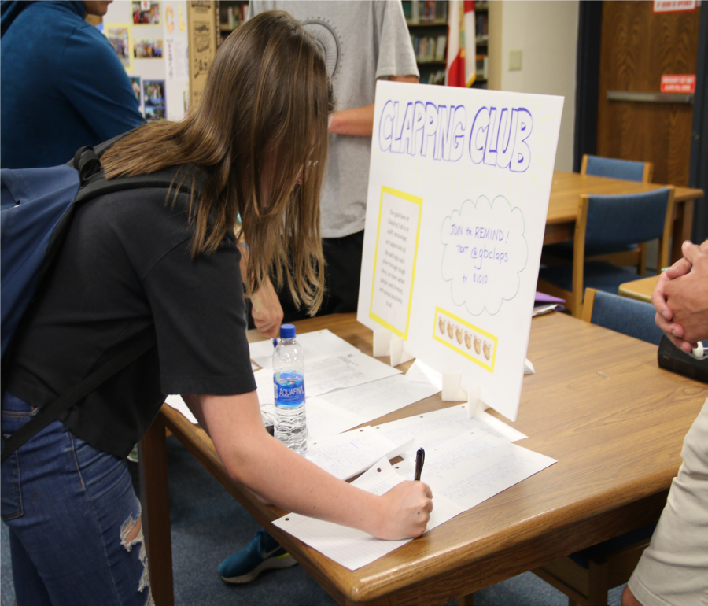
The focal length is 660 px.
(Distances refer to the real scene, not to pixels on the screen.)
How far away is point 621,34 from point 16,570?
17.8ft

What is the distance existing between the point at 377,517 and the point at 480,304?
0.47 metres

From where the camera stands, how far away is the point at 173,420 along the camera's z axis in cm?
122

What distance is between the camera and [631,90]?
5.06 meters

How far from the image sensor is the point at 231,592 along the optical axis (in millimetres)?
1861

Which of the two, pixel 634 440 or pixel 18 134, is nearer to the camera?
pixel 634 440

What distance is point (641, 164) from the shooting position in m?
3.74

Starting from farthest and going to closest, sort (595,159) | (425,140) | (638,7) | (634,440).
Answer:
(638,7)
(595,159)
(425,140)
(634,440)

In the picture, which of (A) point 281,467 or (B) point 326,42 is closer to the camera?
(A) point 281,467

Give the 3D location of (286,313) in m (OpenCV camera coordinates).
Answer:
(-0.19, 0.03, 1.83)

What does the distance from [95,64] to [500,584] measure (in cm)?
173

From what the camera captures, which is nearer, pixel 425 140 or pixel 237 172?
pixel 237 172

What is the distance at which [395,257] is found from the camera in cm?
144

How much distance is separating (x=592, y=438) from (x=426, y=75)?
18.1ft

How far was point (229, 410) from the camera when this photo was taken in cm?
81

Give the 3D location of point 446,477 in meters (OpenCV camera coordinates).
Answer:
(0.14, 0.26, 0.99)

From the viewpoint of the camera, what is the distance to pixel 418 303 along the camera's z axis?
1361 millimetres

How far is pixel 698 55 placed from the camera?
429cm

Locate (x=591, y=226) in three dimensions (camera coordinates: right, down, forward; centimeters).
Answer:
(101, -33, 280)

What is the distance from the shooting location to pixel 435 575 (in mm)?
809

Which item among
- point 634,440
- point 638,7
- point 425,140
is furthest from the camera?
point 638,7

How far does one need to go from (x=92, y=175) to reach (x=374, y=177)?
29.5 inches

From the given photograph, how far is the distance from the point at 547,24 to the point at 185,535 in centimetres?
485
